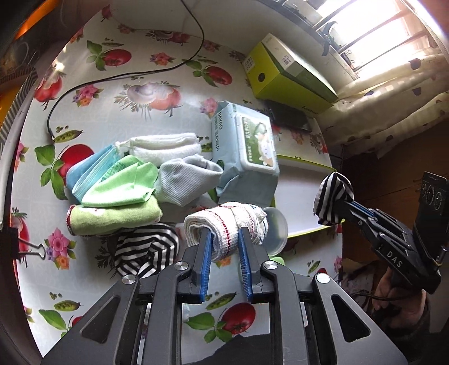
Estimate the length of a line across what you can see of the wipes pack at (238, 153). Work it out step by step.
True span: about 10.0 cm
Opposite edges: (212, 154), (275, 153)
Span in the image = sqrt((275 - 212)^2 + (154 - 153)^2) = 63 px
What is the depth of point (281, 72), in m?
0.302
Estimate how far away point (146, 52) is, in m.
0.271
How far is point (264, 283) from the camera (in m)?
0.070
